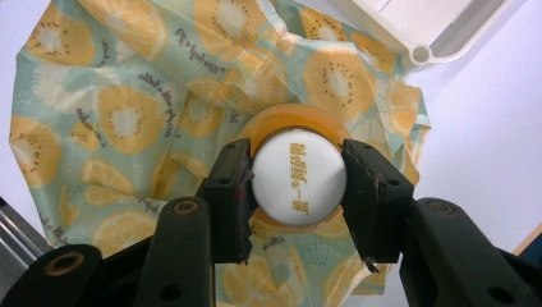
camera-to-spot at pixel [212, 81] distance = 179 mm
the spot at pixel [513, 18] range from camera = 239 mm
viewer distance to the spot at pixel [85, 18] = 156 mm
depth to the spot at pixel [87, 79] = 170 mm
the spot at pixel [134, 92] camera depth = 179 mm
